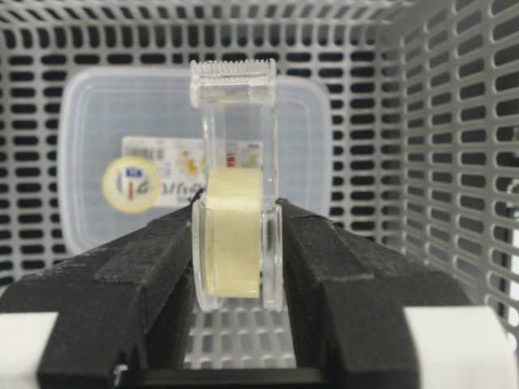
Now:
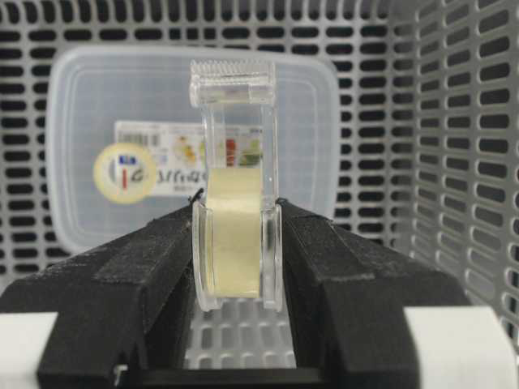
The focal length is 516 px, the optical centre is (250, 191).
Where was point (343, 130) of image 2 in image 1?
[335, 148]
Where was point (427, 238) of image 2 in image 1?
[416, 249]
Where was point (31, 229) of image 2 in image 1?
[39, 242]
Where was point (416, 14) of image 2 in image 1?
[401, 40]
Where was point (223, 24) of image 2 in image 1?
[222, 50]
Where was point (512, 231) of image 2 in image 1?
[492, 237]
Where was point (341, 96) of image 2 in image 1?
[333, 116]
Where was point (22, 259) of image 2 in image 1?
[30, 270]
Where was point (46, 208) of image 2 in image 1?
[56, 221]
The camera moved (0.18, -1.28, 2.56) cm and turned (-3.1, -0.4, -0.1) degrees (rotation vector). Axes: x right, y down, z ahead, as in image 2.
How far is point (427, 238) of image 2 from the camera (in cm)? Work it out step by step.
Match in image 1: (416, 249)
Lens distortion: small
Without the rotation = (416, 249) rotated by (3.1, 0.4, 0.1) degrees = (419, 221)
Shift in y = 221 - 238 = -17 px
Pixels from centre = 221 - 191 = 30 px
Depth = (focal length × move down - pixels from centre × move ahead) / shift = (516 × (-1.28) - 30 × 2.56) / (-17) = (-660.48 - 76.8) / (-17) = -737.28 / (-17) = 43.4 cm
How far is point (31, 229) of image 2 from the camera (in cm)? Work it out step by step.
Match in image 1: (39, 242)
Lens distortion: small
Without the rotation = (39, 242) rotated by (3.1, 0.4, 0.1) degrees = (44, 213)
Shift in y = 213 - 229 = -16 px
Pixels from centre = 213 - 191 = 22 px
Depth = (focal length × move down - pixels from centre × move ahead) / shift = (516 × (-1.28) - 22 × 2.56) / (-16) = (-660.48 - 56.32) / (-16) = -716.8 / (-16) = 44.8 cm
